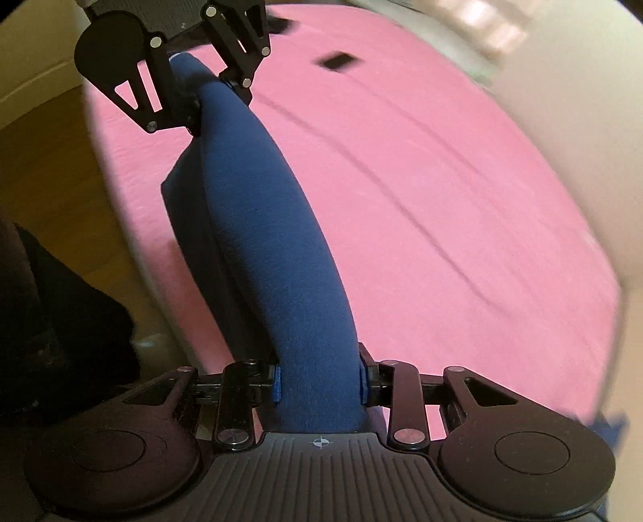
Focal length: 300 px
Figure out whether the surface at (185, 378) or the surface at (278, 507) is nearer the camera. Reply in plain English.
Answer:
Between the surface at (278, 507) and the surface at (185, 378), the one closer to the camera is the surface at (278, 507).
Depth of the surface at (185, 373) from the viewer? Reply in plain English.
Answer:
The camera sees the surface at (185, 373) at a depth of 8.8 cm.
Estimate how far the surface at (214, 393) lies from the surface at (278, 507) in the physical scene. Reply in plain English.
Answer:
The distance separating the surface at (278, 507) and the surface at (214, 393) is roughly 5.6 cm.
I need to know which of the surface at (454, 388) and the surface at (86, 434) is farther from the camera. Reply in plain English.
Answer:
Checking the surface at (454, 388) against the surface at (86, 434), the farther from the camera turns out to be the surface at (454, 388).
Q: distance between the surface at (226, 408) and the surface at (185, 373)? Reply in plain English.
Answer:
The straight-line distance between the surface at (226, 408) and the surface at (185, 373) is 2.8 cm.
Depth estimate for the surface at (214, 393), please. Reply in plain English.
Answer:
From where the picture was taken, the surface at (214, 393) is about 8.9 cm away.
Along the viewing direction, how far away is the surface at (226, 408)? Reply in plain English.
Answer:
The estimated depth of the surface at (226, 408) from the camera is 6.9 cm.
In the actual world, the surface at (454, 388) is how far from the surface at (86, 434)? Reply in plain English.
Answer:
The straight-line distance between the surface at (454, 388) and the surface at (86, 434) is 9.9 cm.
